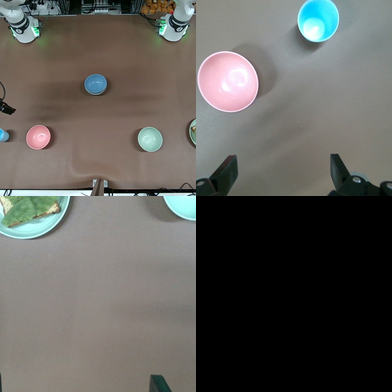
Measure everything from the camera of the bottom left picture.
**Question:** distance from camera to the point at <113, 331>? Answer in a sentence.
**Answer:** From the lens, the point at <113, 331> is about 59.2 centimetres away.

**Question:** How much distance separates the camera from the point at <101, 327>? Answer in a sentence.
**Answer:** Seen from the camera, the point at <101, 327> lies at a depth of 59.0 centimetres.

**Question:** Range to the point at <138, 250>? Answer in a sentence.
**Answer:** The image puts the point at <138, 250> at a depth of 54.7 centimetres.

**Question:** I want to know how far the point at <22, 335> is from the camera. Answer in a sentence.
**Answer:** The image puts the point at <22, 335> at a depth of 59.7 centimetres.

